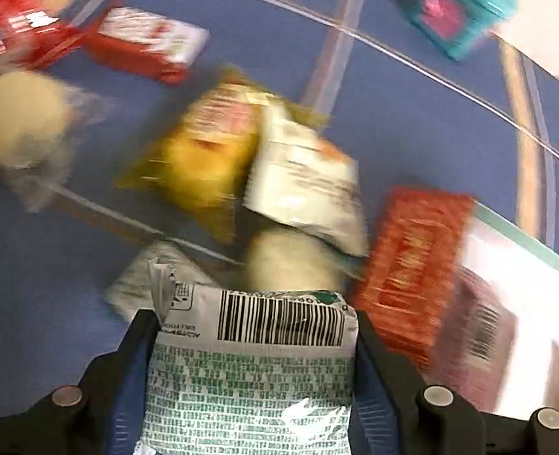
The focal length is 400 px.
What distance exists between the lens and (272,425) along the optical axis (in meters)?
0.099

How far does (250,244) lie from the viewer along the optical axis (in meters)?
0.206

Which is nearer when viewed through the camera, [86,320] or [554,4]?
[86,320]

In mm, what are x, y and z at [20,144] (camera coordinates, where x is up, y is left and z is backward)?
(44, 138, -180)

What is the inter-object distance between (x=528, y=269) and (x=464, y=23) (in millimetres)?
230

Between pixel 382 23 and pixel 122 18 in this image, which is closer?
pixel 122 18

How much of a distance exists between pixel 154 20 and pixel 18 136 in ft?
0.417

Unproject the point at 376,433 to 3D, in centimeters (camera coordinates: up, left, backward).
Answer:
(-4.7, -2.3, -8.2)

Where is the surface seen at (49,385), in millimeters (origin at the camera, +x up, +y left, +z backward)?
(-82, 116, -171)

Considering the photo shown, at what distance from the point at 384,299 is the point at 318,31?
227mm

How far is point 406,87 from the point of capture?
31.6 centimetres

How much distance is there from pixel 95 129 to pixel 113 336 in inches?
5.01

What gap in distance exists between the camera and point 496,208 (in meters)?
0.298

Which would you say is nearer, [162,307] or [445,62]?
[162,307]

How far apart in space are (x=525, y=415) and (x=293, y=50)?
335 millimetres

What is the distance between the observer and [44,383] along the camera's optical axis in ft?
0.559

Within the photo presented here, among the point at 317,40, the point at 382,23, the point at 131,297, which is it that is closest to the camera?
the point at 131,297

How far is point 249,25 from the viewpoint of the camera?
0.959 feet

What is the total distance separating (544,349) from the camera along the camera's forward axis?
0.265 m

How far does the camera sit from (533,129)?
359 millimetres

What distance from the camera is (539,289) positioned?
0.283m

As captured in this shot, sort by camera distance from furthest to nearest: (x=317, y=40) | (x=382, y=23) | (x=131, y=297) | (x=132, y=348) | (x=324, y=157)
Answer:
(x=382, y=23), (x=317, y=40), (x=324, y=157), (x=131, y=297), (x=132, y=348)

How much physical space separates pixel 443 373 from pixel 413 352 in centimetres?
3.1
